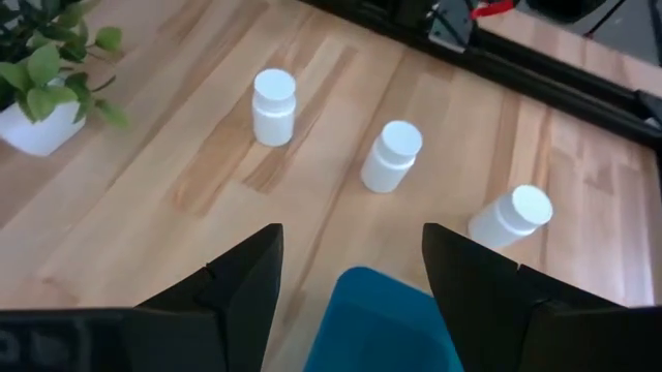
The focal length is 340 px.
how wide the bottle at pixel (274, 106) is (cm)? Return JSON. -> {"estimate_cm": 3.8}
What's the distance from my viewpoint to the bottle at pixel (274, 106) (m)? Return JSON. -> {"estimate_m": 0.292}
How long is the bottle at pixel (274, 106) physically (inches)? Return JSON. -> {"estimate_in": 3.0}
